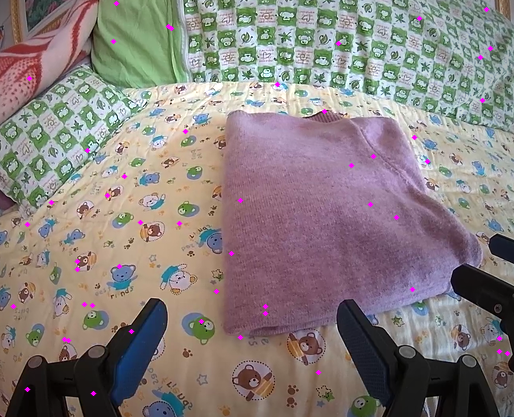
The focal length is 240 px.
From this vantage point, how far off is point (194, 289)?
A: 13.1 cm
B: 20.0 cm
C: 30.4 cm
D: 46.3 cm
B

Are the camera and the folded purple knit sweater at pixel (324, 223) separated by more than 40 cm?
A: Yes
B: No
B

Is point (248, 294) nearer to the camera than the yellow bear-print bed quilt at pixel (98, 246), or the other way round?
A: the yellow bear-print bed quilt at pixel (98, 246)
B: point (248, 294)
B

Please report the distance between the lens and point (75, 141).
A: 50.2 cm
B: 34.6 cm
B

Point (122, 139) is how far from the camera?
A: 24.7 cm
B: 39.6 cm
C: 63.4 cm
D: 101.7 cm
B

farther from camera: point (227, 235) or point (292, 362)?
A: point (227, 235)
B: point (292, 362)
A

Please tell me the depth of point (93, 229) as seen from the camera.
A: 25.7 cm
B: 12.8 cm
A

